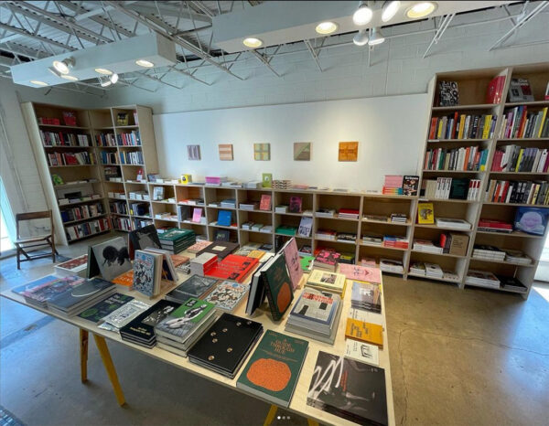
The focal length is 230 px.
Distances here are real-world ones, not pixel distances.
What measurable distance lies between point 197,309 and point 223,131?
321cm

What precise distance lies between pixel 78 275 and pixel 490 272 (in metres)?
4.57

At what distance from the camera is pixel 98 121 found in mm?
4816

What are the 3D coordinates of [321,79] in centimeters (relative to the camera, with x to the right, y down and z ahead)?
(66, -187, 322)

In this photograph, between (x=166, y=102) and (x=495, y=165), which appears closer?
(x=495, y=165)

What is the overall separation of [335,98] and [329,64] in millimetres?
438

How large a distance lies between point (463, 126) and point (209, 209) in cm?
367

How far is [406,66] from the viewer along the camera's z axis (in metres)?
2.86

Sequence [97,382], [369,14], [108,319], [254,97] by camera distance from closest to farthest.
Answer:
[369,14], [108,319], [97,382], [254,97]

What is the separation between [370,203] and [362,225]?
0.36 meters

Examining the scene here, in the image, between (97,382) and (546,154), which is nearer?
(97,382)

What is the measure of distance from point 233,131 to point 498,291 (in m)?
4.29

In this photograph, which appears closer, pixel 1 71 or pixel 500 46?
pixel 500 46

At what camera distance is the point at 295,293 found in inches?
62.9

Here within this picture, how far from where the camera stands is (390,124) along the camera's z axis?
9.88ft

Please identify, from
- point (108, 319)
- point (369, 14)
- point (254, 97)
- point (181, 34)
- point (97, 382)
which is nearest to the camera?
point (369, 14)

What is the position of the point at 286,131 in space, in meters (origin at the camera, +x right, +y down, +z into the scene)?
(0.19, -1.23, 3.48)

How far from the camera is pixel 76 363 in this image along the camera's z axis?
6.67 feet

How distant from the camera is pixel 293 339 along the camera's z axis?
1.22 meters

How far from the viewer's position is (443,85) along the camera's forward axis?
8.61 feet

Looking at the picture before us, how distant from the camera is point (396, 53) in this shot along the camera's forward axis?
2.87 metres

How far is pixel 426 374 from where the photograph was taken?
188cm

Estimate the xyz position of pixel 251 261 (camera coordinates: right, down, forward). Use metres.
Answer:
(-0.20, 0.41, 1.94)
